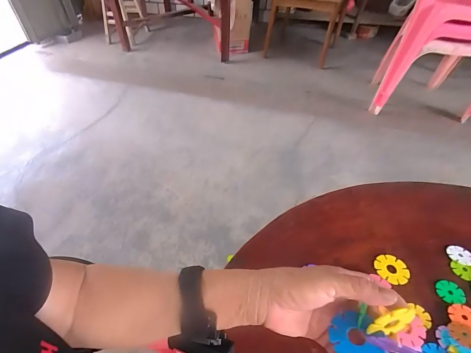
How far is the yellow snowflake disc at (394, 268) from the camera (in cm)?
37.3
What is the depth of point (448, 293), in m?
0.348
